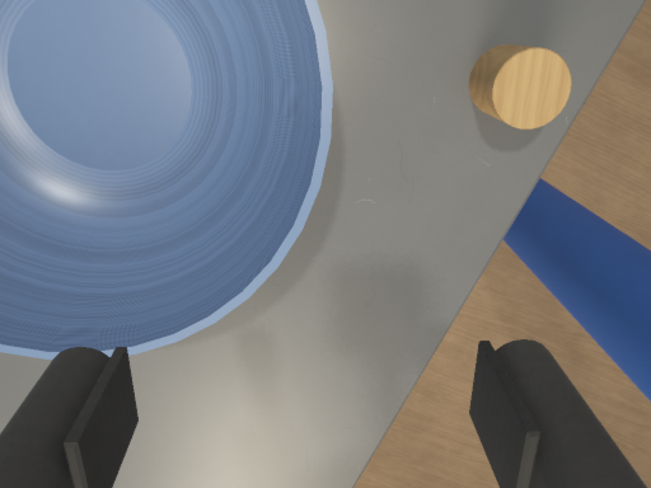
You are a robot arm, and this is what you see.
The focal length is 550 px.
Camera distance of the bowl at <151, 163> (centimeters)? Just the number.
21.4

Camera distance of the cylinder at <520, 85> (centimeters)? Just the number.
18.3

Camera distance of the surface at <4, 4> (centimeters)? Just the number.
19.1

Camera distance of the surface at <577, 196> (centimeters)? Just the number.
103.1

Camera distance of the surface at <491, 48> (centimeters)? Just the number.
20.5

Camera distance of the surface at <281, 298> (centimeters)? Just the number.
24.3

